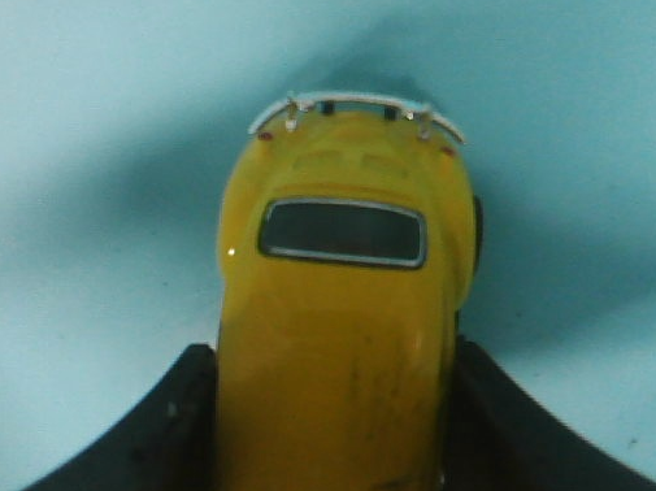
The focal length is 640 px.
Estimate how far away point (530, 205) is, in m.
0.13
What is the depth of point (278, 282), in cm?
9.4
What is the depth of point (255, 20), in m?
0.13
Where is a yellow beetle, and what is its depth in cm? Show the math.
Location: (350, 226)
Opposite edges: (220, 331), (453, 347)
Apparent size = sqrt((453 - 220)^2 + (347 - 331)^2) = 234 px
True size ≈ 3.6 cm
Distance = focal length * true size / apparent size = 640 * 3.6 / 234 = 9.8 cm
